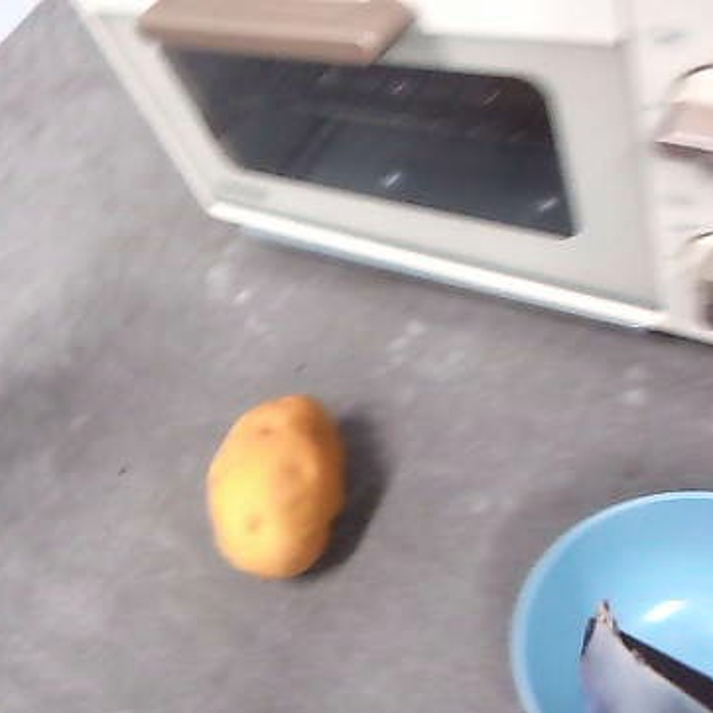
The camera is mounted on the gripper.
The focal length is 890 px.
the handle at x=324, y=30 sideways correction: right by 0.018 metres
